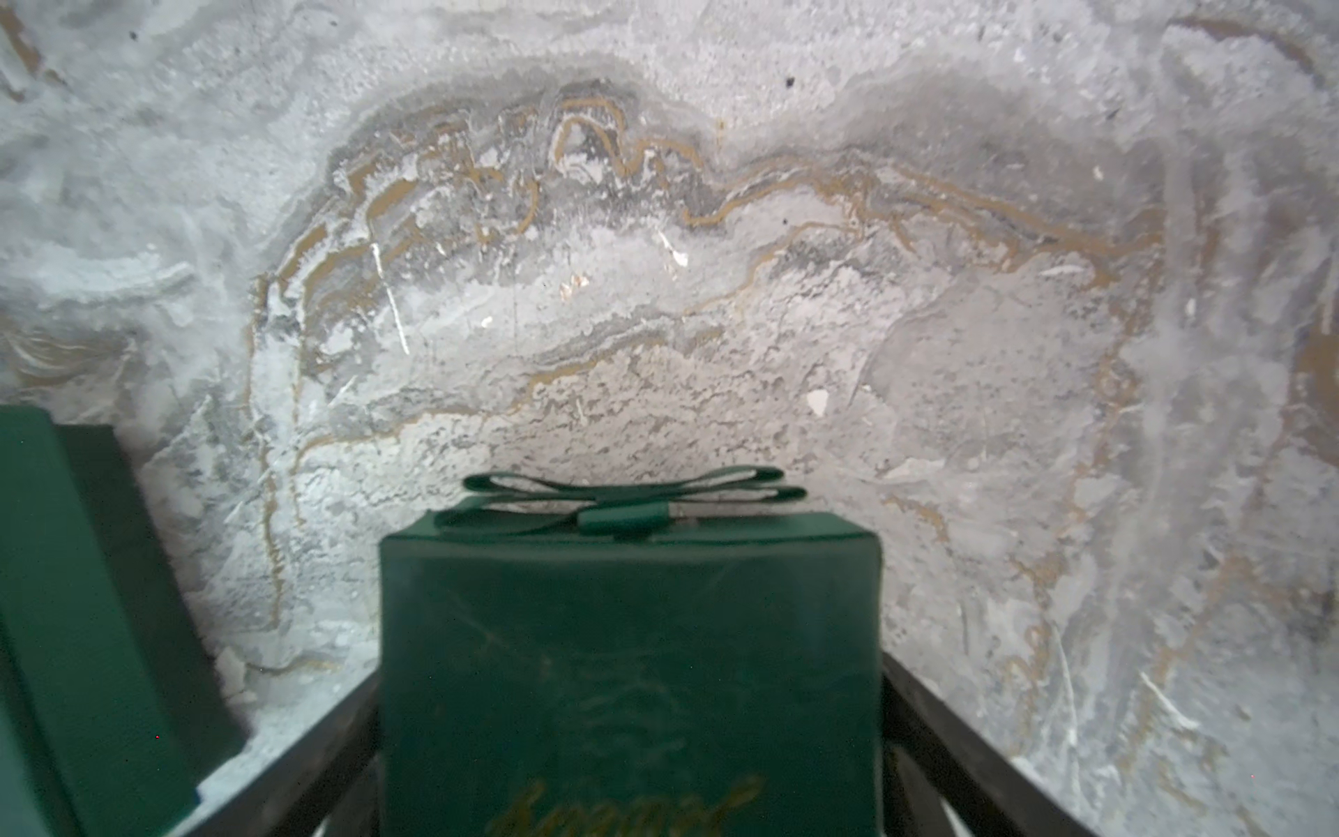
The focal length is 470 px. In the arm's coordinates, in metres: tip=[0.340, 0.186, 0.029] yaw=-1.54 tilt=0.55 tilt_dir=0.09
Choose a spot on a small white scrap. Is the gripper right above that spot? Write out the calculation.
Small white scrap: at (1183, 722)
Going straight down, the gripper lands at: (648, 642)
Error right in the picture ≈ 0.128 m
Error up in the picture ≈ -0.016 m
Picture right, in the arm's axes = (cos(yaw), sin(yaw)) = (cos(-1.54), sin(-1.54)) = (0.031, -1.000)
Picture up, in the arm's axes = (-sin(yaw), cos(yaw)) = (1.000, 0.031)
Move = error right × picture right + error up × picture up = 0.128 × (0.031, -1.000) + (-0.016) × (1.000, 0.031) = (-0.012, -0.128) m
Goal = tip + move = (0.340, 0.186) + (-0.012, -0.128) = (0.328, 0.058) m
Distance to move = √((-0.012)² + (-0.128)²) = 0.129 m
Lined up (within 0.02 m)? 0.129 ≥ 0.02, so no
